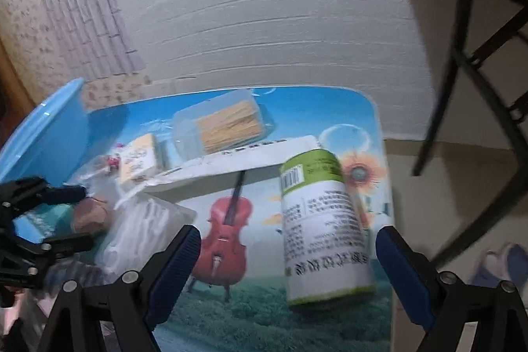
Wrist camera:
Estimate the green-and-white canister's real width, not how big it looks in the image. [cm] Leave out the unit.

4.3

